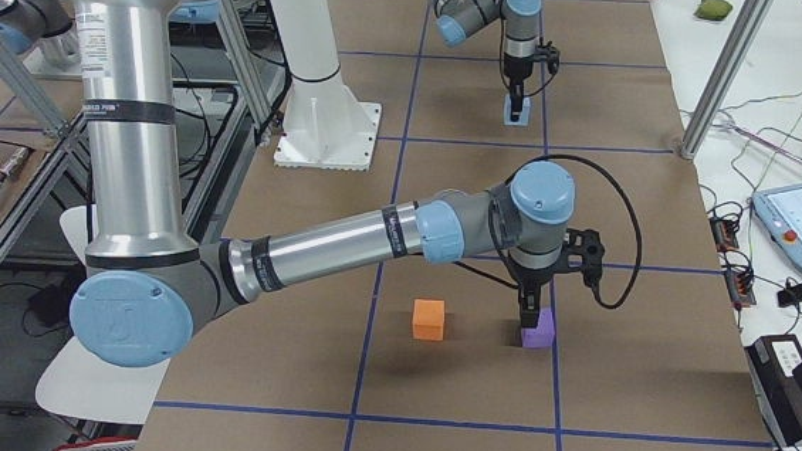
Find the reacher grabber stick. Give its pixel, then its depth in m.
(724, 119), 1.680 m
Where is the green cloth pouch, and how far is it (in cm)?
(710, 7), 201.8 cm
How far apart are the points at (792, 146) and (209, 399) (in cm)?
174.6
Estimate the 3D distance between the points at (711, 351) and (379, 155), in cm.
95.0
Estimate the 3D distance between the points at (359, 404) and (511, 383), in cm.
30.5
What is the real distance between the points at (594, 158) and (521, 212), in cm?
90.3
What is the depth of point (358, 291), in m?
1.185
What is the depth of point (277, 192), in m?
1.358
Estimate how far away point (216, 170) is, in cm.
246.6
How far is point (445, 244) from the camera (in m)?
0.625
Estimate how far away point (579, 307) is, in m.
1.159
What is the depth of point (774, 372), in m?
1.126
